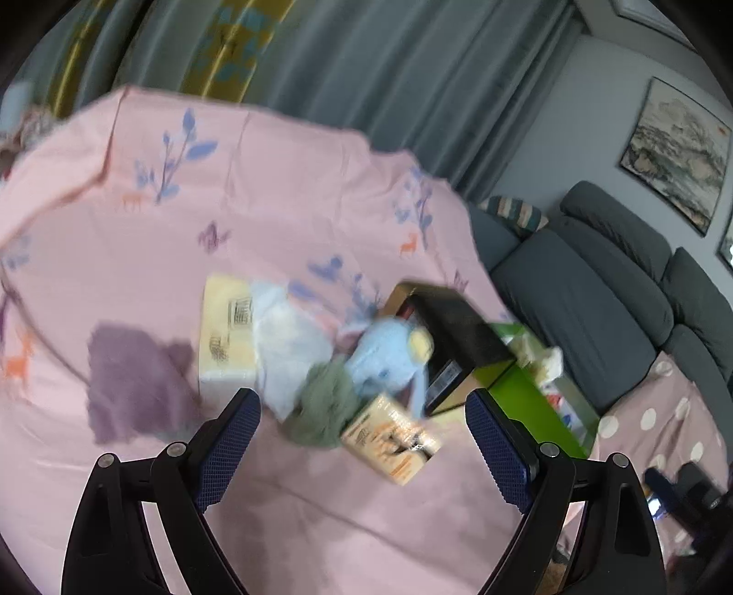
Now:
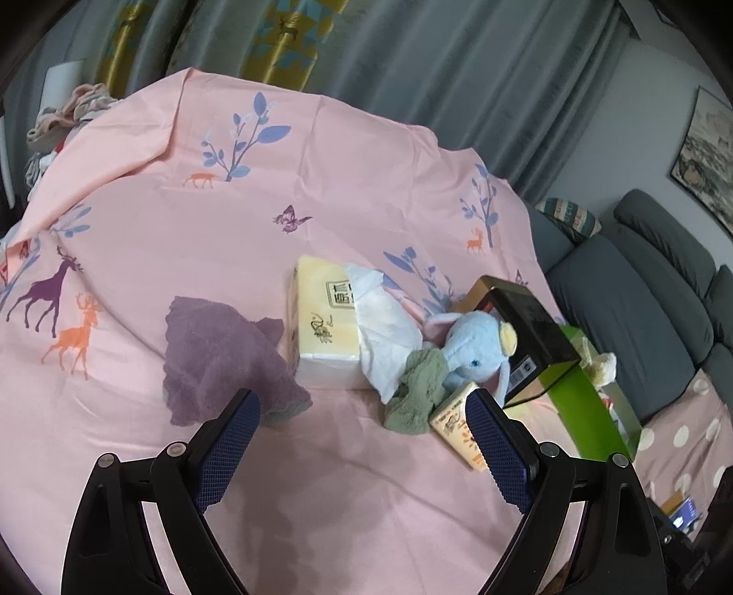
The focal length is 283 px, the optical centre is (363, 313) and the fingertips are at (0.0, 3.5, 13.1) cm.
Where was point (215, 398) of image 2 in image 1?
[127, 419]
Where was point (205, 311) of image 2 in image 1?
[121, 337]
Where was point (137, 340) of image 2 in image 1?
[65, 367]
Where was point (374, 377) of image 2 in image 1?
[268, 395]
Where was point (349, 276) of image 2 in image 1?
[251, 293]
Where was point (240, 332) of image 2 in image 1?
[149, 355]
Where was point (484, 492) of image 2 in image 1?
[408, 506]
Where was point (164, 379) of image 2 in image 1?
[87, 403]
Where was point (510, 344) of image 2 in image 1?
[420, 352]
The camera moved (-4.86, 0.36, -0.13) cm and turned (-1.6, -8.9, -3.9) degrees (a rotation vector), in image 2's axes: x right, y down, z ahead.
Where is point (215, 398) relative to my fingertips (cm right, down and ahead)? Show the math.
Same point in image 1: (127, 419)
Lens distortion: too large to triangulate
Depth: about 15.7 cm
Right of the camera: about -9.5 cm
Down from the camera: about 5.4 cm
Offset = (right, down, depth) - fingertips = (-9.5, 5.4, 15.7) - (0.0, 3.5, 13.1) = (-9.5, 1.9, 2.6) cm
Between the fingers? no
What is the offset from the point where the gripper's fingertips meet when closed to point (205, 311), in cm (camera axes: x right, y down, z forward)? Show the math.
Same point in image 1: (121, 337)
Lens distortion: too large to triangulate
Depth: about 20.5 cm
Right of the camera: about -12.8 cm
Down from the camera: about -0.1 cm
Offset = (right, down, depth) - fingertips = (-12.8, -0.1, 20.5) - (0.0, 3.5, 13.1) = (-12.8, -3.6, 7.4) cm
Between the fingers? no
